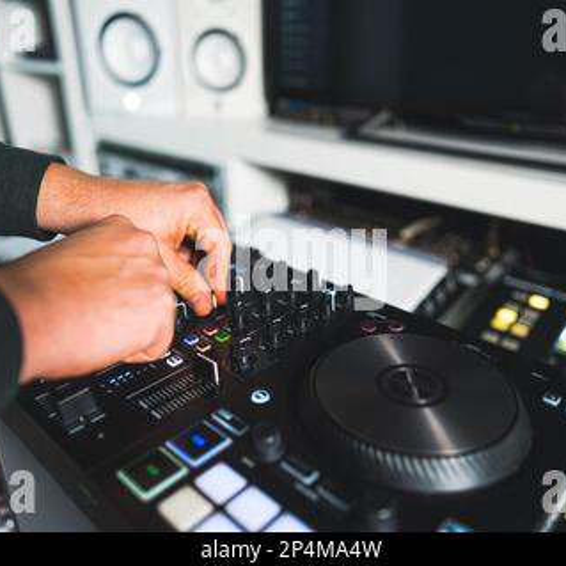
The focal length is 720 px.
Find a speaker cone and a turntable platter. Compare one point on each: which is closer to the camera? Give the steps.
Speaker cone: at (128, 50), depth ≈ 114.2 cm
Turntable platter: at (417, 414), depth ≈ 48.9 cm
Comparison: 48.9 < 114.2
Closer to the camera: turntable platter
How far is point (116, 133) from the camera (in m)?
1.193
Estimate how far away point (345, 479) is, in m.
0.462
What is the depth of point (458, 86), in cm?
91.4
